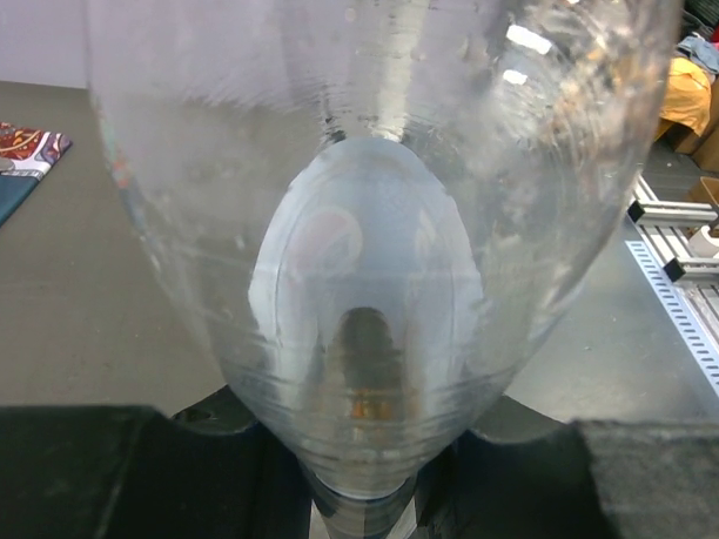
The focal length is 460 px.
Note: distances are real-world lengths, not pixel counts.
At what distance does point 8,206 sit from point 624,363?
777 millimetres

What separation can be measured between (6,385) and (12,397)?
15 mm

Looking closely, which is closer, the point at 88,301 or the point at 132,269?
the point at 88,301

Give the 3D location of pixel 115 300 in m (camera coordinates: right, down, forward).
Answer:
(-0.269, 0.034, 0.503)

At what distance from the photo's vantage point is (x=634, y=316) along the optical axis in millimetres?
619

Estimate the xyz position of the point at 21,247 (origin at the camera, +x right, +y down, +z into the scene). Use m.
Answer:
(-0.389, -0.026, 0.523)

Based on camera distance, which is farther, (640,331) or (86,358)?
(640,331)

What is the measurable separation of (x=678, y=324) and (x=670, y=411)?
0.490ft

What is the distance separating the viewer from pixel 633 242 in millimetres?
718

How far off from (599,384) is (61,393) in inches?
22.75

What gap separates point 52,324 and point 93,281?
63 millimetres

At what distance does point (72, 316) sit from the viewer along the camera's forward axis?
1.581 feet

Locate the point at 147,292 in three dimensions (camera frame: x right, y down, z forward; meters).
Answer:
(-0.239, 0.027, 0.516)

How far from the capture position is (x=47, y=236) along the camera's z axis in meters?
0.54

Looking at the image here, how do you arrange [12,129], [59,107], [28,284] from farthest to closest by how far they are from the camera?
[59,107] > [12,129] > [28,284]

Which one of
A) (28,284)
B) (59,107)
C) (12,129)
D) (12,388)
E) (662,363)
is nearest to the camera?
(12,388)

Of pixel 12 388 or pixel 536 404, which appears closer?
pixel 12 388

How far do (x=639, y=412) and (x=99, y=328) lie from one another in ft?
1.99

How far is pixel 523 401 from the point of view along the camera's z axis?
0.51 metres

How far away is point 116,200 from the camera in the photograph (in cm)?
59.3

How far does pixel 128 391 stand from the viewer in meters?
0.45

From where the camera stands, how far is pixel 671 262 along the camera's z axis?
2.236 ft

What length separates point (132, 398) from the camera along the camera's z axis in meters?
0.44
